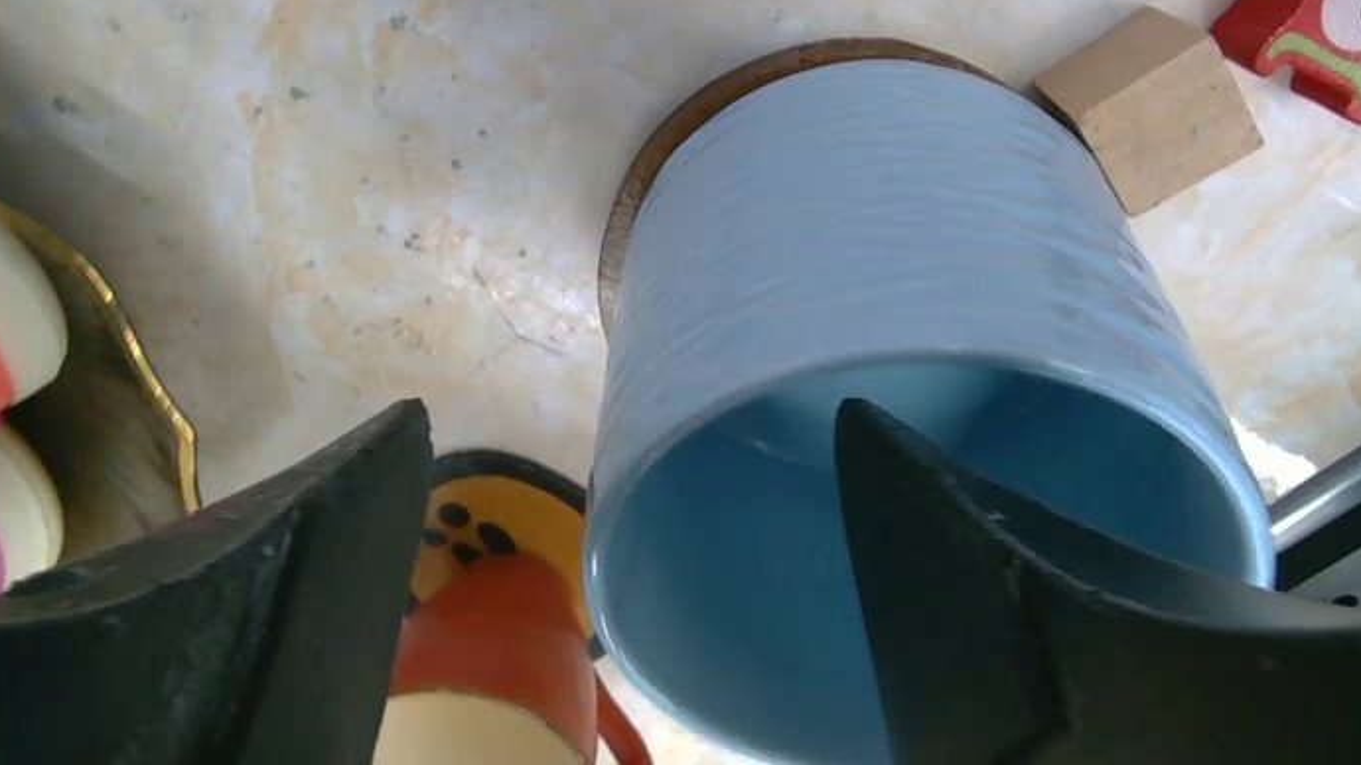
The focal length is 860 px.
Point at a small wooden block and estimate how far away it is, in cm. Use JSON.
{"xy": [1146, 95], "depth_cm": 15.0}
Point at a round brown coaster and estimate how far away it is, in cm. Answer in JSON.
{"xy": [793, 60], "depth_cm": 17.1}
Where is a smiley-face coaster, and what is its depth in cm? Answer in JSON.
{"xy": [507, 507], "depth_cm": 24.3}
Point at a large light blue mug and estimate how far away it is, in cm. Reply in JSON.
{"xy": [886, 257], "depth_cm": 11.2}
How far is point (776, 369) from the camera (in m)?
0.10
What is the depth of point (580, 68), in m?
0.18
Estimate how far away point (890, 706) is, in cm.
11.8
